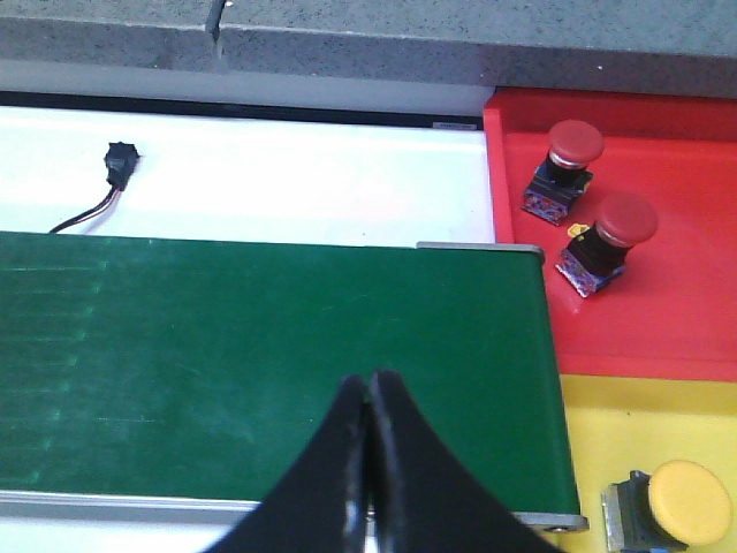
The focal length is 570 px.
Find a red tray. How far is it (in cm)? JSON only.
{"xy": [663, 322], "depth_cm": 39.7}
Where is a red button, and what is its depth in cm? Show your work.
Position in the image: (577, 143)
Endpoints: (550, 131), (601, 152)
Size in the image = sqrt((601 - 550)^2 + (152 - 131)^2) = 55 px
Actual size: about 3.6 cm
Distance from the camera = focal length * actual size / size in the image = 570 * 3.6 / 55 = 37.3 cm
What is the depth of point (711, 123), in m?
0.475
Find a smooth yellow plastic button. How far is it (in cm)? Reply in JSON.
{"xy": [689, 500], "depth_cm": 26.5}
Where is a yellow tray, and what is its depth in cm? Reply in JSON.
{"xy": [628, 423], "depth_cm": 36.1}
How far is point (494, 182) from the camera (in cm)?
42.7
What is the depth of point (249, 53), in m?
0.429
